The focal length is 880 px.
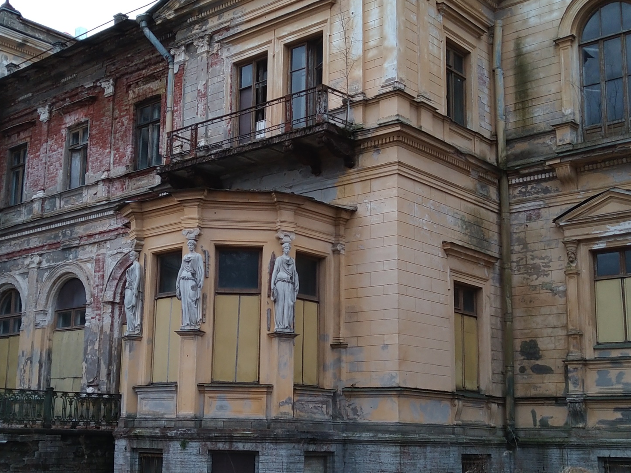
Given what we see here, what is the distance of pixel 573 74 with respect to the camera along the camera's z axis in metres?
16.7

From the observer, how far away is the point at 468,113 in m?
17.1

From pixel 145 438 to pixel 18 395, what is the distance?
409 cm

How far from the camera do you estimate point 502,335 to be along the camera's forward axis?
16631 millimetres

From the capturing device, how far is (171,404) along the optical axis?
14.5 meters

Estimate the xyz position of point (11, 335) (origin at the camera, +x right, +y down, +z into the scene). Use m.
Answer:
(-7.81, 2.54, 22.19)

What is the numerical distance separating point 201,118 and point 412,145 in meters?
5.12

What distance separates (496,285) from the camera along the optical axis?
1677 cm

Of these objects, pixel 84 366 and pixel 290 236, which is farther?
pixel 84 366

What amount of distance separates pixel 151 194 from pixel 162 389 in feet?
18.7

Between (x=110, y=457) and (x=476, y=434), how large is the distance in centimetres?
733

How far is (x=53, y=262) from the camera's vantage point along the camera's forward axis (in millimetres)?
21551

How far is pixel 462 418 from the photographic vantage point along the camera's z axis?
15352mm

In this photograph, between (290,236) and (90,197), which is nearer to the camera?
(290,236)

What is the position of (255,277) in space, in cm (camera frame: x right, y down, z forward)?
(-101, 70, 1483)

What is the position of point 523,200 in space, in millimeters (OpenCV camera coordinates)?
(3979, -677, 16931)

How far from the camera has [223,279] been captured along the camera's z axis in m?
14.8

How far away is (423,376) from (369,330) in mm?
1188

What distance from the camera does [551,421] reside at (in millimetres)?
15677

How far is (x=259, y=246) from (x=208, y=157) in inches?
109

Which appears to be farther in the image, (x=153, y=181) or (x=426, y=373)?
(x=153, y=181)
